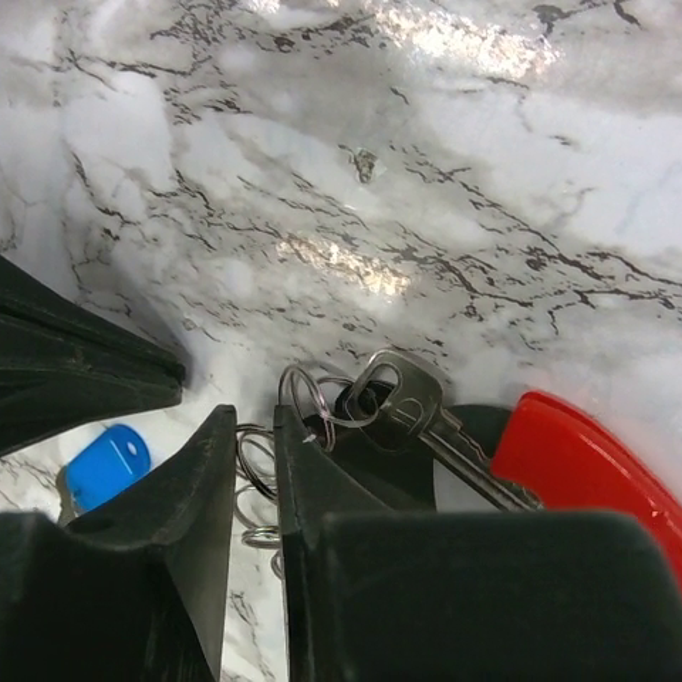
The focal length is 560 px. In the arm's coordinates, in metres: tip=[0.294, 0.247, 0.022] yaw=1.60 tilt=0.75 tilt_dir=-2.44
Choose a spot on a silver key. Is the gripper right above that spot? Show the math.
Silver key: at (414, 408)
Where the gripper would land: (275, 403)
Offset right in the image ≈ 0.041 m
Offset up in the image ≈ 0.009 m
Image right, in the arm's axes = (cos(yaw), sin(yaw)) = (cos(1.60), sin(1.60)) = (-0.029, 1.000)
Image up, in the arm's axes = (-sin(yaw), cos(yaw)) = (-1.000, -0.029)
Move = offset right * image right + offset up * image up = 0.041 * (-0.029, 1.000) + 0.009 * (-1.000, -0.029) = (-0.010, 0.041) m
Target = tip + move = (0.294, 0.247) + (-0.010, 0.041) = (0.284, 0.288) m
Distance to move = sqrt((-0.010)^2 + 0.041^2) = 0.042 m
Lined up (within 0.02 m)? 0.042 >= 0.02, so no
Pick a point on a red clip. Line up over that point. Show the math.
Red clip: at (553, 451)
Where the gripper would land: (275, 403)
Offset right in the image ≈ 0.071 m
Offset up in the image ≈ 0.007 m, after correcting for the viewing angle (in raw pixels, the point is below the landing spot)
Image right, in the arm's axes = (cos(yaw), sin(yaw)) = (cos(1.60), sin(1.60)) = (-0.029, 1.000)
Image up, in the arm's axes = (-sin(yaw), cos(yaw)) = (-1.000, -0.029)
Move = offset right * image right + offset up * image up = 0.071 * (-0.029, 1.000) + 0.007 * (-1.000, -0.029) = (-0.009, 0.071) m
Target = tip + move = (0.294, 0.247) + (-0.009, 0.071) = (0.285, 0.318) m
Distance to move = sqrt((-0.009)^2 + 0.071^2) = 0.072 m
Lined up before moving (within 0.02 m)? 0.072 >= 0.02, so no
